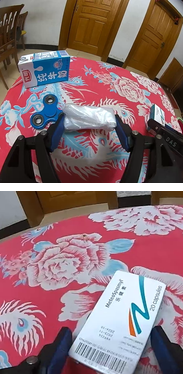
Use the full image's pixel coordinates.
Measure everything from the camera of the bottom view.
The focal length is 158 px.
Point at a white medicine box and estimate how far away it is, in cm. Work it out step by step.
Location: (123, 326)
Edge pixels: (92, 310), (149, 336)
Size in the image = √((149 - 92)² + (336 - 310)²) = 63 px
Physical size ≈ 4.9 cm
Distance from the camera = focal length × physical size / size in the image = 158 × 4.9 / 63 = 12.3 cm
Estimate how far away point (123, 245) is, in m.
0.20
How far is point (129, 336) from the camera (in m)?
0.11
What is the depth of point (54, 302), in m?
0.16
